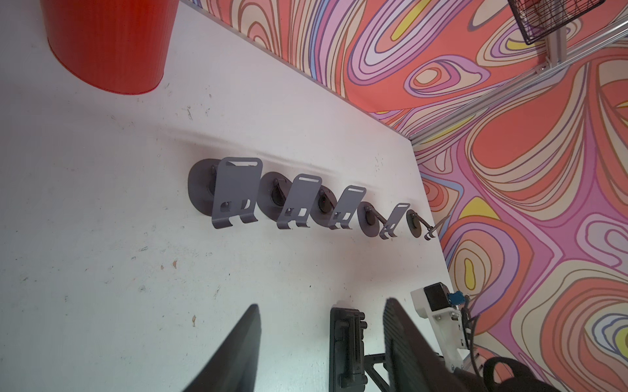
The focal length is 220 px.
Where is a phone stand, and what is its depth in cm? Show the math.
Position in the image: (347, 345)
Endpoints: (329, 349), (364, 350)
Size in pixels = sqrt((364 - 329)^2 + (350 - 349)^2) = 35 px
True size: about 5.8 cm
Depth = focal length * true size / size in pixels = 220 * 5.8 / 35 = 36.5 cm
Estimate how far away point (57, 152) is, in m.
0.22
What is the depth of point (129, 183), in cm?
25.1
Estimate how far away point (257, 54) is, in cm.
46.2
